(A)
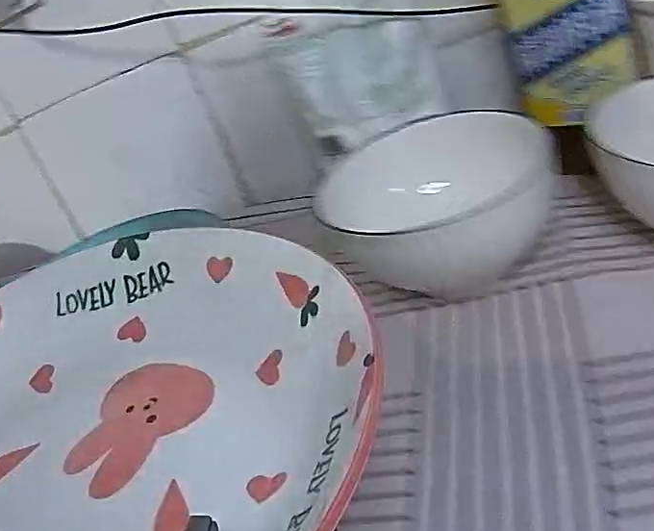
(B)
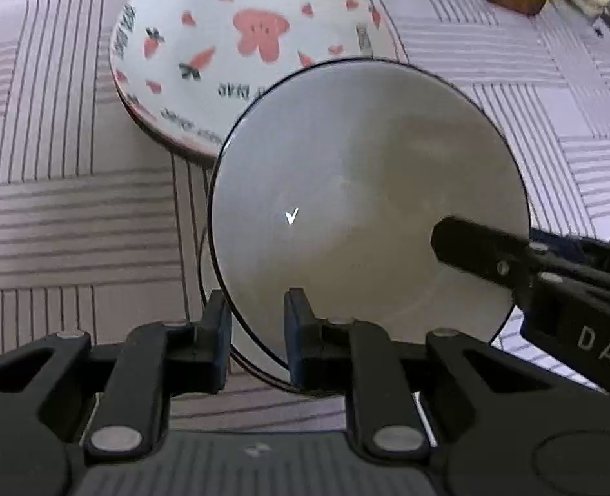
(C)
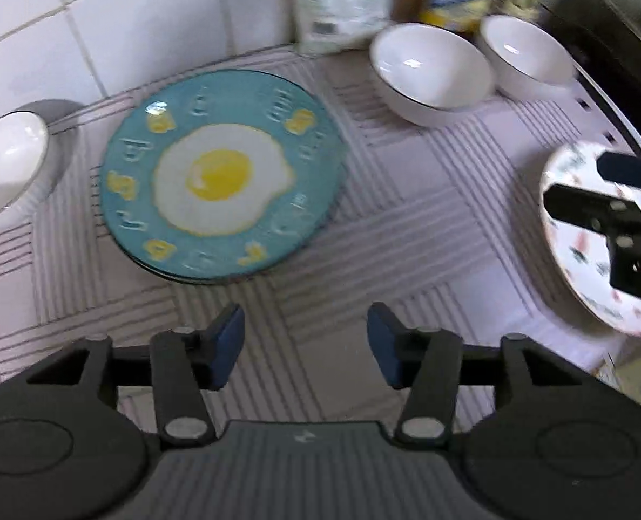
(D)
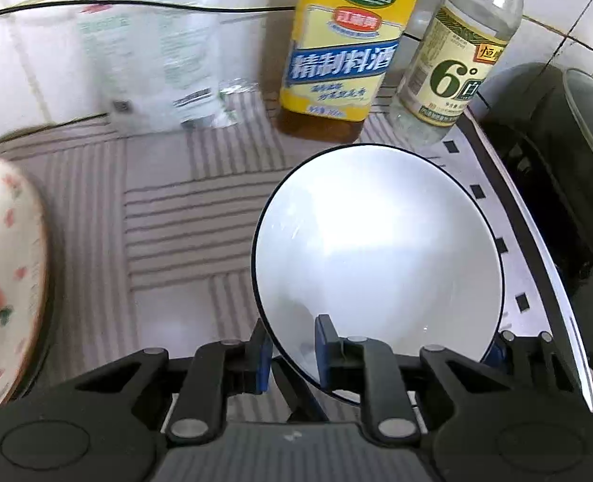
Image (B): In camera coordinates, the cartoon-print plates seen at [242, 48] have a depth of 32.4 cm.
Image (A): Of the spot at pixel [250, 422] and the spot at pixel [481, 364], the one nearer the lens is the spot at pixel [250, 422].
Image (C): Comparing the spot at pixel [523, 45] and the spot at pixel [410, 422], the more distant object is the spot at pixel [523, 45].
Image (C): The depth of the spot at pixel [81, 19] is 26.8 cm.
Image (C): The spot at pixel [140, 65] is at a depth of 34.7 cm.
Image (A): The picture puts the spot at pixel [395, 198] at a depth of 38.0 cm.
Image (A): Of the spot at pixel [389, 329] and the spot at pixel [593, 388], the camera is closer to the spot at pixel [593, 388].
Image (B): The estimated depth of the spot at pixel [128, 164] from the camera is 30.3 cm.
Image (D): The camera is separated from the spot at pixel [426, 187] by 17.9 cm.
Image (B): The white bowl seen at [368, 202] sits 18.3 cm from the camera.
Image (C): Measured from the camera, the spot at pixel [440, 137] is 36.1 cm away.
